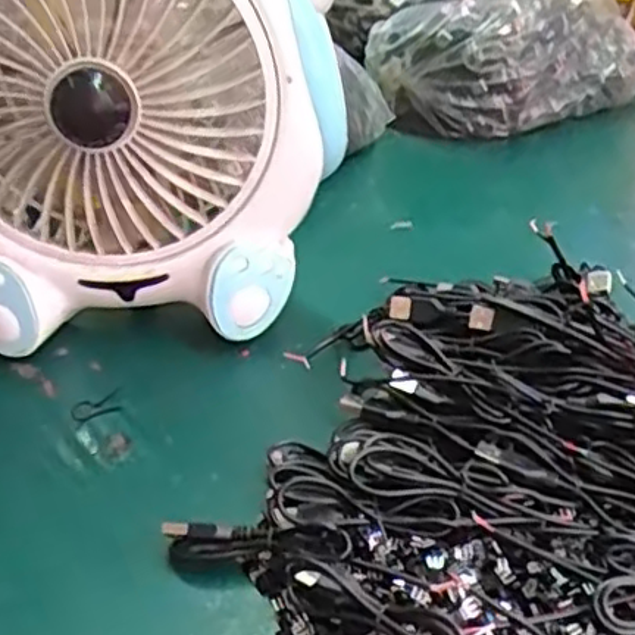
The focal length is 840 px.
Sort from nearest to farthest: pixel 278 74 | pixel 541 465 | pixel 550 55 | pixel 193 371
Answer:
1. pixel 541 465
2. pixel 278 74
3. pixel 193 371
4. pixel 550 55

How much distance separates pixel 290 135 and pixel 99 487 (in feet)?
0.68

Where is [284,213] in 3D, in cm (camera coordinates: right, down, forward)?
(-1.9, -5.9, 48.2)

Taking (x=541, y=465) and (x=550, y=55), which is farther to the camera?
(x=550, y=55)

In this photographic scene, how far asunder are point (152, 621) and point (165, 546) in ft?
0.12

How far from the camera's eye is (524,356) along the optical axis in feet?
1.34

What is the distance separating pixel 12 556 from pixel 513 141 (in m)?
0.55

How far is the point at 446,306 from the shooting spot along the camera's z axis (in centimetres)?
44.6

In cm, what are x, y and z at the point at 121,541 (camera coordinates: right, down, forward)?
(-8.8, 10.1, 37.6)

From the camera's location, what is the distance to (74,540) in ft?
1.25

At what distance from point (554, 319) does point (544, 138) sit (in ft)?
1.27

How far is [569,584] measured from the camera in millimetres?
328

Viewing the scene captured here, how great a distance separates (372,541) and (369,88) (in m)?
0.49

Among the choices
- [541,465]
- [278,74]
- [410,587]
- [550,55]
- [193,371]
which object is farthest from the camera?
[550,55]

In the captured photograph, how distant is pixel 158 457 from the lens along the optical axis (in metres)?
0.42

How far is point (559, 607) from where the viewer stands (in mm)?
320

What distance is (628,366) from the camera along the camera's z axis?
1.310 ft

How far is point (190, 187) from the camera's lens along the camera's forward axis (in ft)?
1.55

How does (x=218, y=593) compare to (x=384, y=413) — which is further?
(x=384, y=413)

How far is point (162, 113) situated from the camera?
1.443 ft

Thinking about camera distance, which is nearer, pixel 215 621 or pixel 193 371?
pixel 215 621

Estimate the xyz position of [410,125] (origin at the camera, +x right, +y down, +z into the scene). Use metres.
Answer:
(0.085, -0.174, 0.765)

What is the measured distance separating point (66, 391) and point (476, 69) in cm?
43.6
